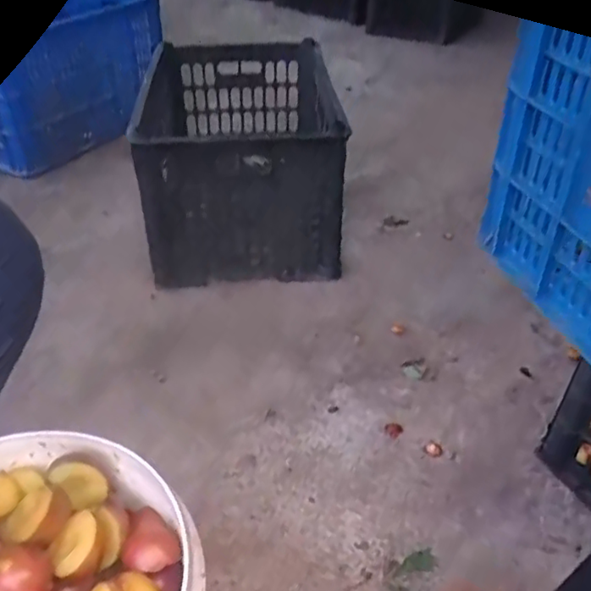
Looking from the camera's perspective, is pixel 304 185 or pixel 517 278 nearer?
pixel 517 278

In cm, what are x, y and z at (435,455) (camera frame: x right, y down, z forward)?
(19.3, 21.9, 83.2)

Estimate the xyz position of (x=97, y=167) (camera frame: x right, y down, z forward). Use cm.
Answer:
(-43.7, -28.3, 133.7)

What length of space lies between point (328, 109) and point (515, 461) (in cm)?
63.7

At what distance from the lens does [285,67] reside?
1227 millimetres

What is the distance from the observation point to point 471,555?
732 millimetres

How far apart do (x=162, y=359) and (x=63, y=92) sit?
0.779m

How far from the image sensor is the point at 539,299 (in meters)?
0.626

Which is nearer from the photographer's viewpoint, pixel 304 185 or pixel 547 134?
pixel 547 134

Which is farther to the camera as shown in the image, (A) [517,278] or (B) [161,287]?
(B) [161,287]

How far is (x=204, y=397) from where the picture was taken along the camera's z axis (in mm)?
891

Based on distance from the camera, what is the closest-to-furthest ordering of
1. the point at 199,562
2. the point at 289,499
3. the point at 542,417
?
1. the point at 199,562
2. the point at 289,499
3. the point at 542,417

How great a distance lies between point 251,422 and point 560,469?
16.67 inches

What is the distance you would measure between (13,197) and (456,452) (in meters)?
1.101

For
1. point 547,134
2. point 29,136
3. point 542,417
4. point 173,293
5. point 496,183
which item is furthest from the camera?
point 29,136

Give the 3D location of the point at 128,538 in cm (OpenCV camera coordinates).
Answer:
(-13.5, 19.6, 48.8)

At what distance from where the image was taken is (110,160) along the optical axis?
1.337 metres

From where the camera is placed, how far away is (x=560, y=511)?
77.1cm

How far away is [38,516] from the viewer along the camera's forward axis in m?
0.461

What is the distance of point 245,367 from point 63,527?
0.443 meters

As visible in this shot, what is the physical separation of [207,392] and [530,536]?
47.2cm

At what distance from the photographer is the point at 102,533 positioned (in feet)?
1.553

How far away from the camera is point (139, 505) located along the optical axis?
0.530 meters
